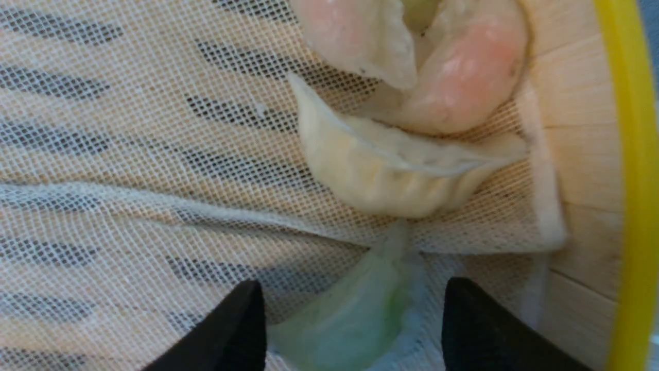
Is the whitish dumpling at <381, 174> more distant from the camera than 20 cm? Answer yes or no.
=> No.
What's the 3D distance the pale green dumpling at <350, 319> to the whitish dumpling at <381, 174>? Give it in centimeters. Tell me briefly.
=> Straight line: 3.6 cm.
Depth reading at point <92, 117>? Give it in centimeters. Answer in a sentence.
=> That's 11.4 cm.
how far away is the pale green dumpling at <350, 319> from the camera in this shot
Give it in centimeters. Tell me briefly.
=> 11.4 cm from the camera.
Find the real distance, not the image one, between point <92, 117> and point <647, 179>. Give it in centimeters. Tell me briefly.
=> About 12.2 cm.
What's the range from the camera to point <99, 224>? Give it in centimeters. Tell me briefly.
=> 11.6 cm from the camera.
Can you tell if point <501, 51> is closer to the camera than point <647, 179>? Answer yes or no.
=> No.
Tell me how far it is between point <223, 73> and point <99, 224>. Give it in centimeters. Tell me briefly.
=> Estimated: 4.8 cm.
